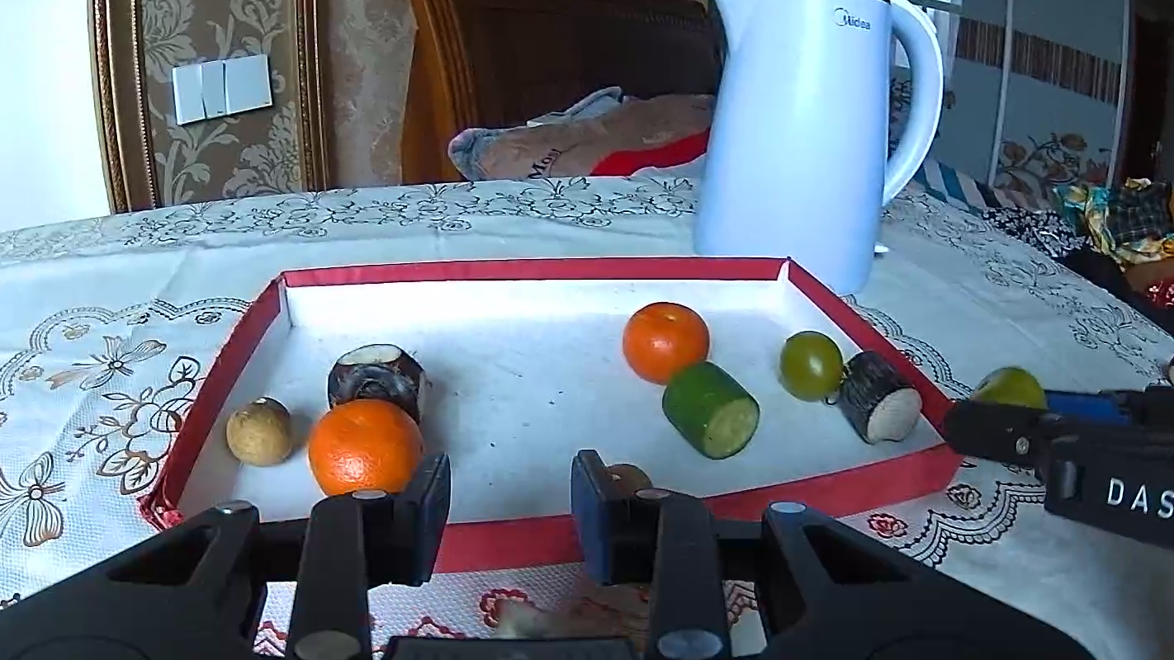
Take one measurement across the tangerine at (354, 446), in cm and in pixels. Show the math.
Actual size ≈ 4.3 cm
Edges: (307, 449), (423, 443)
Size in the image = √((423 − 307)² + (449 − 443)²) = 116 px
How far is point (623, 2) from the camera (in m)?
1.749
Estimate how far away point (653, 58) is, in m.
1.927
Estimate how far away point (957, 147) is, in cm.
266.7
